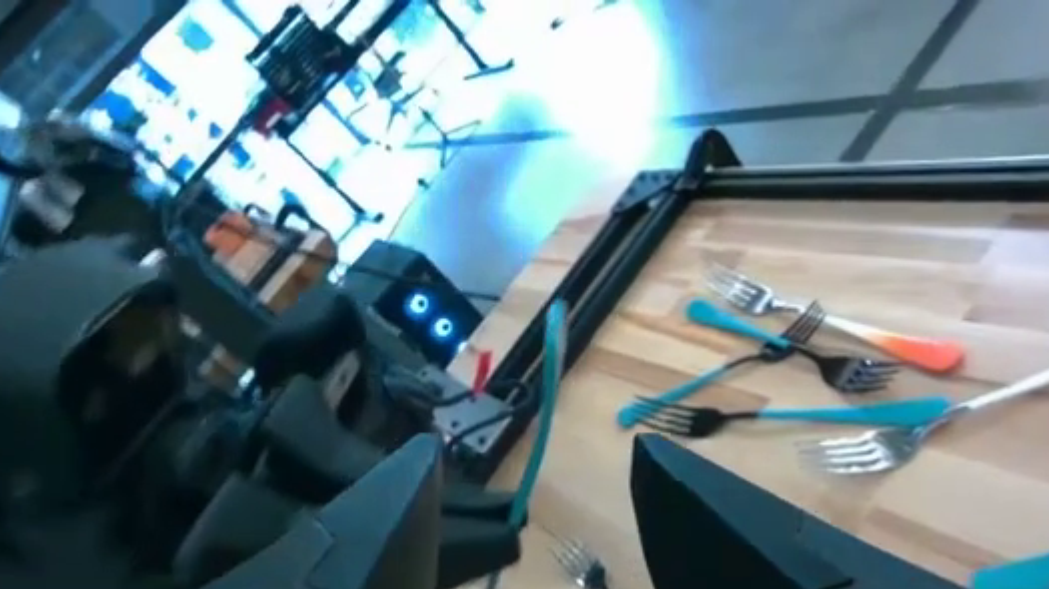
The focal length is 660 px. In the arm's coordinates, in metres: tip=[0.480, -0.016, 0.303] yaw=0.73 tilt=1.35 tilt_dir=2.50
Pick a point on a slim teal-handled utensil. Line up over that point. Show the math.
Slim teal-handled utensil: at (1043, 573)
Spot straight below the gripper: below the picture
Error right in the picture ~ 0.061 m
Error up in the picture ~ 0.103 m
Picture right, in the arm's axes = (cos(yaw), sin(yaw)) = (cos(0.73), sin(0.73)) = (0.745, 0.667)
Picture up, in the arm's axes = (-sin(yaw), cos(yaw)) = (-0.667, 0.745)
Move = error right * picture right + error up * picture up = 0.061 * (0.745, 0.667) + 0.103 * (-0.667, 0.745) = (-0.023, 0.117) m
Goal = tip + move = (0.480, -0.016) + (-0.023, 0.117) = (0.457, 0.101) m
Length of the move = sqrt((-0.023)**2 + 0.117**2) = 0.119 m
Already lined up (within 0.02 m)? 0.119 >= 0.02, so no
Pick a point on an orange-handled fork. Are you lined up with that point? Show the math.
Orange-handled fork: at (931, 353)
Spot straight below the gripper: below the picture
Error right in the picture ~ 0.085 m
Error up in the picture ~ 0.241 m
Picture right, in the arm's axes = (cos(yaw), sin(yaw)) = (cos(0.73), sin(0.73)) = (0.745, 0.667)
Picture up, in the arm's axes = (-sin(yaw), cos(yaw)) = (-0.667, 0.745)
Move = error right * picture right + error up * picture up = 0.085 * (0.745, 0.667) + 0.241 * (-0.667, 0.745) = (-0.097, 0.236) m
Goal = tip + move = (0.480, -0.016) + (-0.097, 0.236) = (0.383, 0.220) m
Length of the move = sqrt((-0.097)**2 + 0.236**2) = 0.255 m
Lined up (within 0.02 m)? 0.255 >= 0.02, so no
